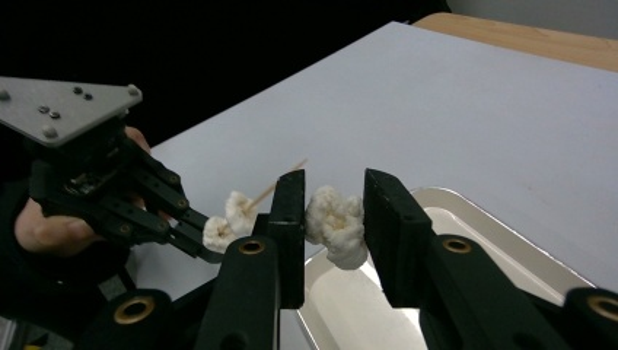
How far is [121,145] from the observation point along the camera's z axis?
0.224 m

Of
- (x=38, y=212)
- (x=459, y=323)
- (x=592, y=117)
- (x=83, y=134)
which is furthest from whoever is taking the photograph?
(x=592, y=117)

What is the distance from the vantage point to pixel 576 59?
0.362 metres

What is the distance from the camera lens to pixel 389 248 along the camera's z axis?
0.253 feet

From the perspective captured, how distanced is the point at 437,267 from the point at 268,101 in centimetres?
45.1

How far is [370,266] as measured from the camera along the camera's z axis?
24.1cm

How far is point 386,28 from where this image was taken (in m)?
0.554

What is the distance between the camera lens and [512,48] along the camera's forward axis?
0.422m

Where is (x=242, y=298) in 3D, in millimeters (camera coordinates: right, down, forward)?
(-11, 21, 54)

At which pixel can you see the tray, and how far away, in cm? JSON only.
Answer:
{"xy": [512, 255], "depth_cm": 21.1}

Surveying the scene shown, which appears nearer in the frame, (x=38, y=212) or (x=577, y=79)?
(x=38, y=212)

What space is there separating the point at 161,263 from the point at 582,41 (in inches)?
21.62

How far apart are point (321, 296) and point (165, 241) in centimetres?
11.8

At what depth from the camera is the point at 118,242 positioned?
20.8 centimetres

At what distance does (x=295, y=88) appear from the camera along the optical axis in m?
0.489

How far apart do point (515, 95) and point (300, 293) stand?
0.352m

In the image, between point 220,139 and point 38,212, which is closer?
point 38,212

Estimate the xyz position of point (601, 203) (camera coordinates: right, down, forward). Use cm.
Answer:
(20.8, 2.0, 22.3)
